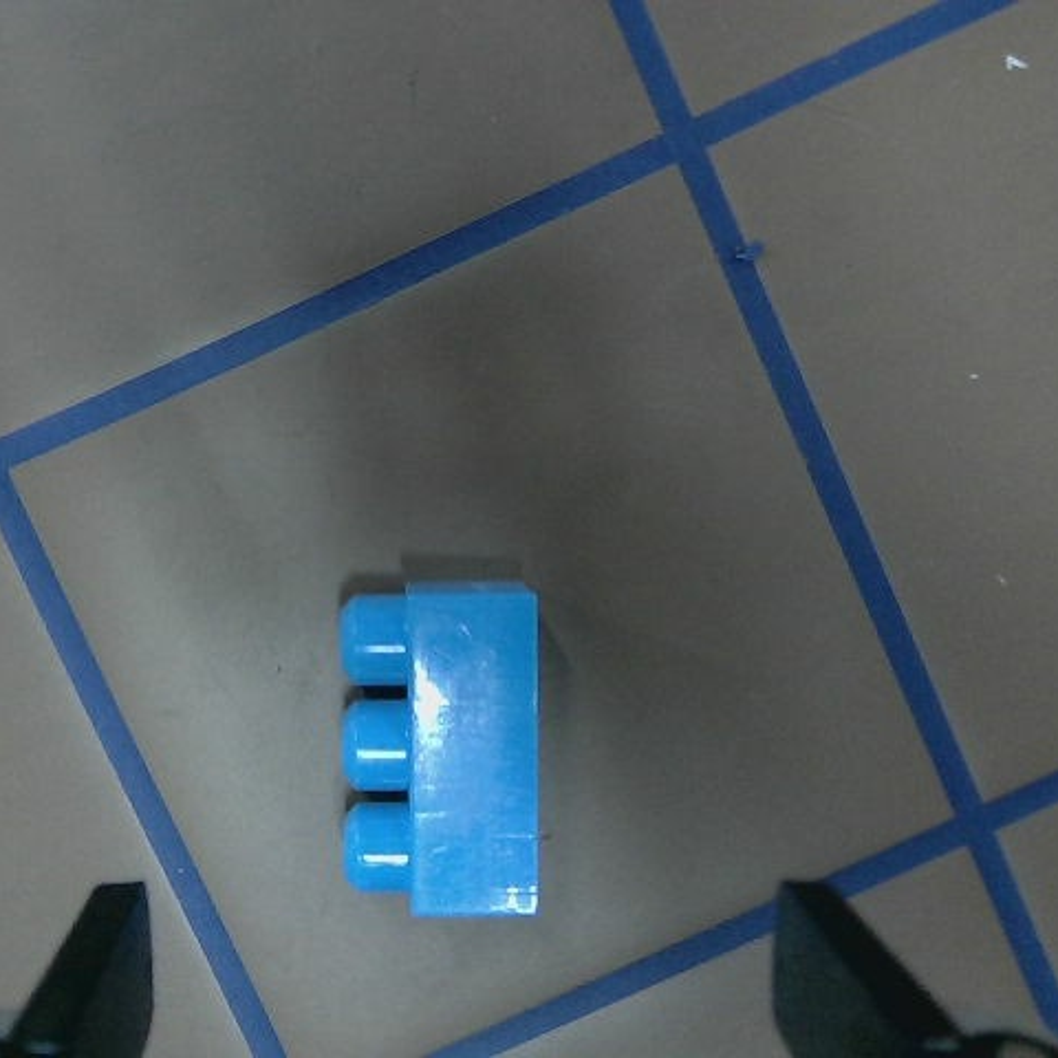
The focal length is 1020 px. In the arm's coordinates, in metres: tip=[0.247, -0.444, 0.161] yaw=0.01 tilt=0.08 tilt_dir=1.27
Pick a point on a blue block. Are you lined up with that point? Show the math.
Blue block: at (455, 748)
Going straight down, the gripper lands at: (424, 717)
Error right in the image ≈ 0.009 m
Error up in the image ≈ -0.009 m
Image right, in the arm's axes = (cos(yaw), sin(yaw)) = (cos(0.01), sin(0.01)) = (1.000, 0.010)
Image up, in the arm's axes = (-sin(yaw), cos(yaw)) = (-0.010, 1.000)
Move = error right × image right + error up × image up = 0.009 × (1.000, 0.010) + (-0.009) × (-0.010, 1.000) = (0.009, -0.009) m
Target = tip + move = (0.247, -0.444) + (0.009, -0.009) = (0.256, -0.453) m
Distance to move = √(0.009² + (-0.009)²) = 0.013 m
Lined up (within 0.02 m)? 0.013 < 0.02, so yes
